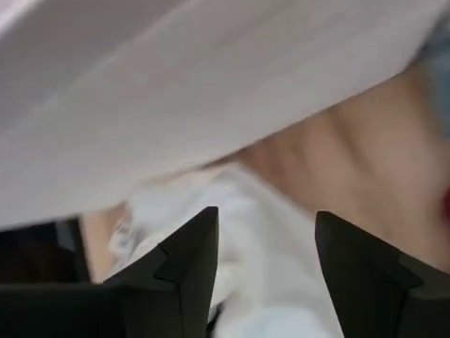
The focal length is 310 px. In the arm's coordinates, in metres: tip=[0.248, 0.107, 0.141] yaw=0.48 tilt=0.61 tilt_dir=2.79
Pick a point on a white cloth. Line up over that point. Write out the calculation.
White cloth: pixel (258, 267)
Spot straight below the gripper: (332, 206)
Error right in the picture ≈ -0.048 m
Error up in the picture ≈ -0.044 m
Picture right, in the arm's axes = (cos(yaw), sin(yaw)) = (cos(0.48), sin(0.48)) = (0.887, 0.462)
Picture up, in the arm's axes = (-sin(yaw), cos(yaw)) = (-0.462, 0.887)
Move = error right × picture right + error up × picture up = -0.048 × (0.887, 0.462) + (-0.044) × (-0.462, 0.887) = (-0.022, -0.061) m
Goal = tip + move = (0.248, 0.107) + (-0.022, -0.061) = (0.226, 0.046) m
Length of the move = √((-0.022)² + (-0.061)²) = 0.065 m
Lined up to begin with (within 0.02 m)? 0.065 ≥ 0.02, so no
